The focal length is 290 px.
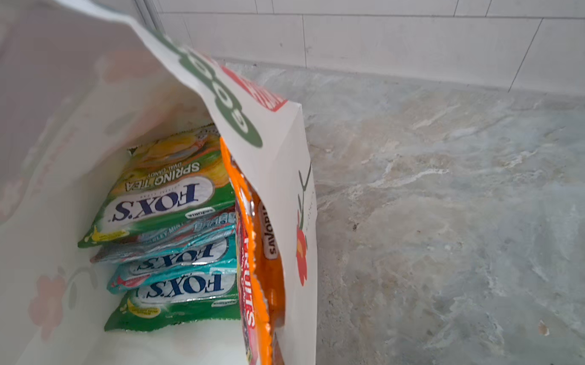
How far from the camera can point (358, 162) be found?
1.324ft

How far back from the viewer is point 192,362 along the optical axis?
0.836ft

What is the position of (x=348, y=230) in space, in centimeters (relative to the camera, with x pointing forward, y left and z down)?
(33.5, -6.2, 5.4)

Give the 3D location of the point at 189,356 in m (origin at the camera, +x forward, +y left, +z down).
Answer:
(0.259, 0.104, 0.164)

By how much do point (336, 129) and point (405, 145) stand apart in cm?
9.8

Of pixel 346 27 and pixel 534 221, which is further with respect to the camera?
pixel 346 27

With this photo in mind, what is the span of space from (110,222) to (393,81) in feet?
1.486

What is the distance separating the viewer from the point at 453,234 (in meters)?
0.315

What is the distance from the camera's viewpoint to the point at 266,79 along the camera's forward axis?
58.1 cm

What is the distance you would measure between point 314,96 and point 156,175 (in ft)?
1.070

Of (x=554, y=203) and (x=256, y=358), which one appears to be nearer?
(x=256, y=358)

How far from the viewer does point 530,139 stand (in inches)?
15.23

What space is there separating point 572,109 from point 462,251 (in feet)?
0.816

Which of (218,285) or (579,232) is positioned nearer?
(218,285)

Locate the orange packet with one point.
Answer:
(272,283)

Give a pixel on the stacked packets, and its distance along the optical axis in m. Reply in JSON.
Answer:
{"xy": [171, 239], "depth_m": 0.250}

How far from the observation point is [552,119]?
404mm

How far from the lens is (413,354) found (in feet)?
0.795

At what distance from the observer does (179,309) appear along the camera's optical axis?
0.252m

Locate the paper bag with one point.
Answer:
[16, 177]
